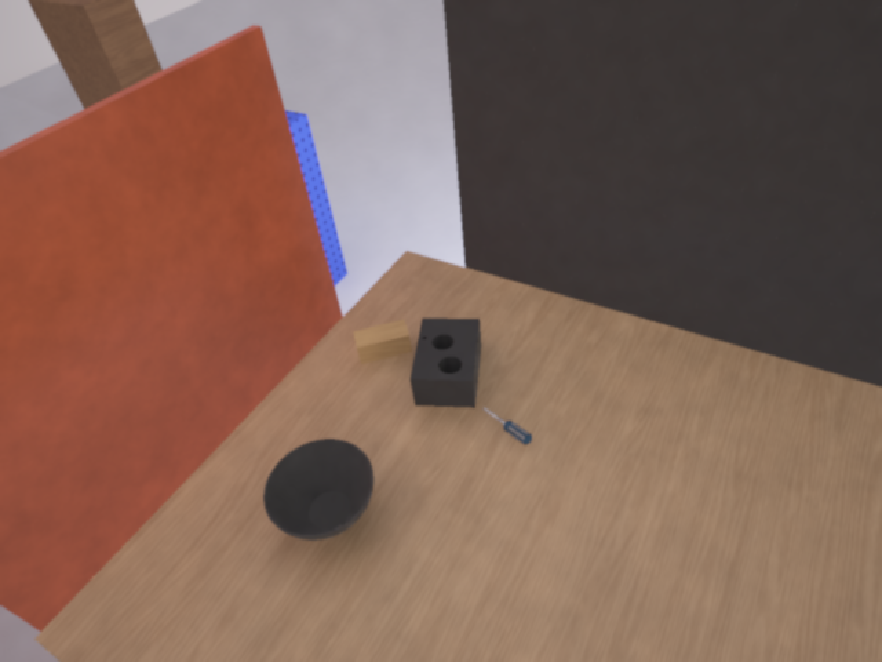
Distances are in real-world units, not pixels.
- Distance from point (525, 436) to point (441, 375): 15.5 cm
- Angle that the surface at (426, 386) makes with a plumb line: 1 degree
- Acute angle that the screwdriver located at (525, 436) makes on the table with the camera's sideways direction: 45 degrees
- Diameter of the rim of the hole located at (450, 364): 3.7 cm
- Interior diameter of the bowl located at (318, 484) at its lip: 14.3 cm
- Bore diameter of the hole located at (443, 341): 3.5 cm
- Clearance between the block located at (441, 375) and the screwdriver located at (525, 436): 1.6 cm
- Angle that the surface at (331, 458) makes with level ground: 59 degrees
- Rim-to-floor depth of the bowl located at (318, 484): 6.6 cm
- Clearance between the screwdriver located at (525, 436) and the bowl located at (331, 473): 20.6 cm
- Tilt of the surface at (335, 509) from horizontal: 0 degrees
